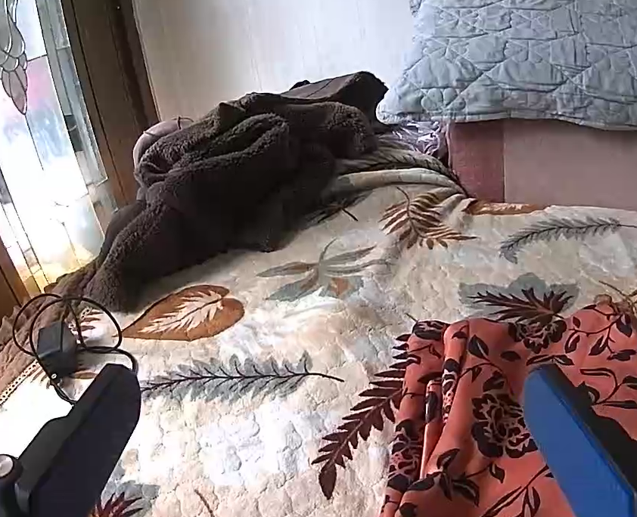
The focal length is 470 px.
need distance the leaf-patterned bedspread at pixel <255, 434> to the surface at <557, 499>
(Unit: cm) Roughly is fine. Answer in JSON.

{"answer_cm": 27}

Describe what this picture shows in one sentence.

A robot gripper's two jaws reach over a bed with a leaf-patterned cover, on which lie a dark brown fleecy fabric, an orange floral cloth and a black adapter with a cable.

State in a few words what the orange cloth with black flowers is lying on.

The leaf-patterned bedspread

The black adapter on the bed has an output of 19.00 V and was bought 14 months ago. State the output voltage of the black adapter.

The black adapter's output voltage is 19.00 V.

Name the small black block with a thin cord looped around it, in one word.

Adapter

